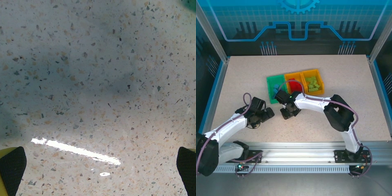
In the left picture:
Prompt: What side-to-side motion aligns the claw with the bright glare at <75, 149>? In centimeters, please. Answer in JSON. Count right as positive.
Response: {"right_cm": -2.0}

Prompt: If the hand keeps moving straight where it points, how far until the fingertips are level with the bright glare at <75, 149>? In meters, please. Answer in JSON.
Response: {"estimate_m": 0.022}

